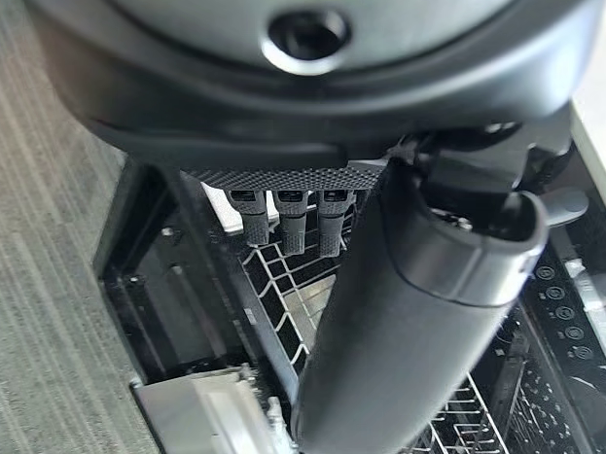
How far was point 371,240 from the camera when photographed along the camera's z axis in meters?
0.07

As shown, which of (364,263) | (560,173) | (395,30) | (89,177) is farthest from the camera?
(89,177)

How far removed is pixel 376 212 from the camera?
0.209 ft

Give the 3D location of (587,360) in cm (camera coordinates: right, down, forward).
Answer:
(32.6, 15.3, 31.3)

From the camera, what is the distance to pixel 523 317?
34.7cm

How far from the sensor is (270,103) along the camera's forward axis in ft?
0.17

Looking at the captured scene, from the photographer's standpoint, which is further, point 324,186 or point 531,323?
point 531,323

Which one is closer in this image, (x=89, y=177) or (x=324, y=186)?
(x=324, y=186)

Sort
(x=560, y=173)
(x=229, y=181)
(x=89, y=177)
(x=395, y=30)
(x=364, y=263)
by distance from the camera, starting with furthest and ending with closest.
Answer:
1. (x=89, y=177)
2. (x=560, y=173)
3. (x=229, y=181)
4. (x=364, y=263)
5. (x=395, y=30)

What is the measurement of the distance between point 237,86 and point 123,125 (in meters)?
0.03

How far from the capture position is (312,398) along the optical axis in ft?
0.28

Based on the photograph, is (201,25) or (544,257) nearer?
(201,25)

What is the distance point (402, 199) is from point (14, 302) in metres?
0.83

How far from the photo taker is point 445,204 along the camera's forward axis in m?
0.06

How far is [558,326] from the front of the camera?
32.6cm

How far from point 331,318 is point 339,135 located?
0.05 metres

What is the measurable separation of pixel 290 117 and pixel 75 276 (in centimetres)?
73.9

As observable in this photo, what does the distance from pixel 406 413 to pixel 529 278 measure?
0.35 meters

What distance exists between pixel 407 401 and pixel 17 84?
0.92 m

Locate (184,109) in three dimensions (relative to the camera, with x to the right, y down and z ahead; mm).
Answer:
(-20, -20, 53)

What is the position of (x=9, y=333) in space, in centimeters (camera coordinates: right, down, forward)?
(-59.1, 21.6, 60.4)

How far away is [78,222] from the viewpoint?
0.63 meters

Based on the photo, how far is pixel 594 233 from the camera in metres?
0.28
